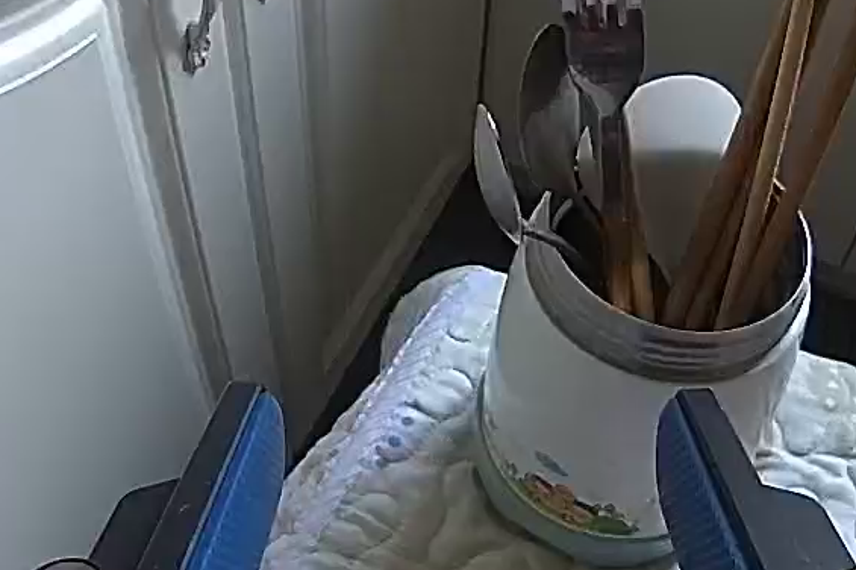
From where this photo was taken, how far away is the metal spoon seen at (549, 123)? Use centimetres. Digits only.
25.8
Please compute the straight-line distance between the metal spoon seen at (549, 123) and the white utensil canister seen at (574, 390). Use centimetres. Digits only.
7.6
